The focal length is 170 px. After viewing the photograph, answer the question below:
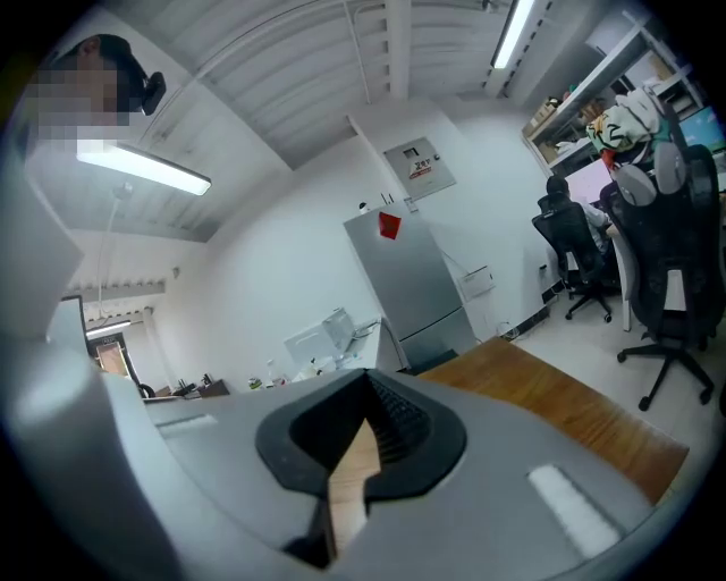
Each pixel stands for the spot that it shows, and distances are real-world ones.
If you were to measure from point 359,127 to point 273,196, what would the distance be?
4.134 ft

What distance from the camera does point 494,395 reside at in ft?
1.028

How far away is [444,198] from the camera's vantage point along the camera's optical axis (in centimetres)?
139.5

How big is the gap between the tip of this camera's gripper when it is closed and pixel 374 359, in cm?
74.3

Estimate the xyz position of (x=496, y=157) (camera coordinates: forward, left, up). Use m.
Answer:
(1.315, -1.422, 1.407)

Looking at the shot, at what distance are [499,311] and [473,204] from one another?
1.042 metres

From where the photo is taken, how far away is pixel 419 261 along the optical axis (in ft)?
3.580

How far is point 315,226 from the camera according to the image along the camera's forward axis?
1725mm

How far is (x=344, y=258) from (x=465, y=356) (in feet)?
4.603

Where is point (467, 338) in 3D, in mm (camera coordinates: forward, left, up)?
(1113, -749, -378)

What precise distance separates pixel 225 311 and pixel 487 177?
3.489 m

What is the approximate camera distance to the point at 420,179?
55.25 inches

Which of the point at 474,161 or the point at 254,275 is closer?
the point at 474,161

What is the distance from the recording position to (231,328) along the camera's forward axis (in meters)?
1.931

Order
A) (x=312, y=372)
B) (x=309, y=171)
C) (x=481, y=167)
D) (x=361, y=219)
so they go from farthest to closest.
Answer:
(x=309, y=171)
(x=481, y=167)
(x=361, y=219)
(x=312, y=372)

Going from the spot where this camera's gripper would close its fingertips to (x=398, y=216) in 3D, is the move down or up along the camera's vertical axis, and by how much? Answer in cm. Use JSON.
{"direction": "up", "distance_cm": 52.7}

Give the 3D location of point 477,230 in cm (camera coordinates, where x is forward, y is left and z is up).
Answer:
(137.8, -103.2, 51.7)

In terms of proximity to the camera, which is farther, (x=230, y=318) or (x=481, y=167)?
(x=230, y=318)

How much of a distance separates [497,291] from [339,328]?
1458 mm

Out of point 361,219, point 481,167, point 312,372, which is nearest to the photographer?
point 312,372

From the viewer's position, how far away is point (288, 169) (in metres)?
1.742

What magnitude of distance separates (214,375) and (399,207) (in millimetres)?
3418

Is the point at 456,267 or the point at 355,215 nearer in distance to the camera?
the point at 456,267

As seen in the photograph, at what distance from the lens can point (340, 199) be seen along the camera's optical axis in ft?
5.515

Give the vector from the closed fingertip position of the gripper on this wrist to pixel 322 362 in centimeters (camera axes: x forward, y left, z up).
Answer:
(68.8, 20.2, -32.1)

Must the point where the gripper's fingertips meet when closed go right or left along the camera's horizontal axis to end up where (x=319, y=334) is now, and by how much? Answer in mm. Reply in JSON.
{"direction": "left", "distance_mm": 249}

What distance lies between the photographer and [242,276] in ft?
6.160
